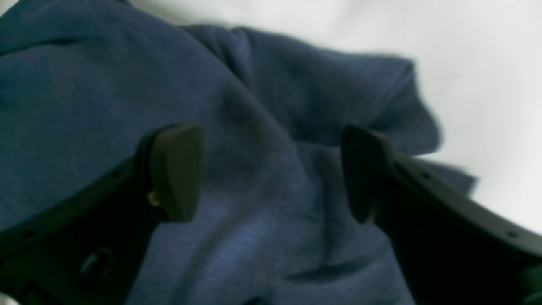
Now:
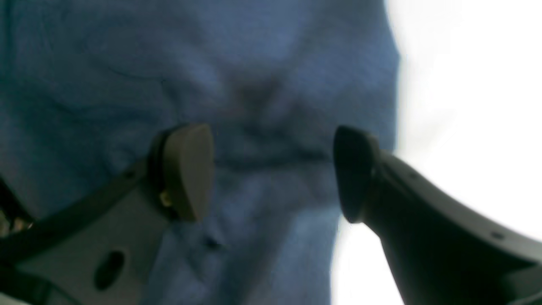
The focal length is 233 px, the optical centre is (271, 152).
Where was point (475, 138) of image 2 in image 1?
out of view
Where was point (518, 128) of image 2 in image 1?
out of view
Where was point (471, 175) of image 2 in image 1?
out of view
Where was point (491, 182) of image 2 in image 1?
out of view
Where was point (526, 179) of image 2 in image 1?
out of view
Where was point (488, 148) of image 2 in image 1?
out of view
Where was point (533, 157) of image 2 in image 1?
out of view
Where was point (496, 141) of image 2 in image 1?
out of view
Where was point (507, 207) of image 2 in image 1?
out of view
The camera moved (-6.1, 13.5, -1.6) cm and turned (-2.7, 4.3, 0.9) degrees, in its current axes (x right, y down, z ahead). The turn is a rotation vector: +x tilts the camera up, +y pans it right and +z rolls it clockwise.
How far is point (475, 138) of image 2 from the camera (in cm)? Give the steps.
In image 1: out of view, so can't triangulate
Depth by eye ≈ 18.4 cm
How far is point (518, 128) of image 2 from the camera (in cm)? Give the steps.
In image 1: out of view, so can't triangulate
Depth by eye ≈ 18.1 cm
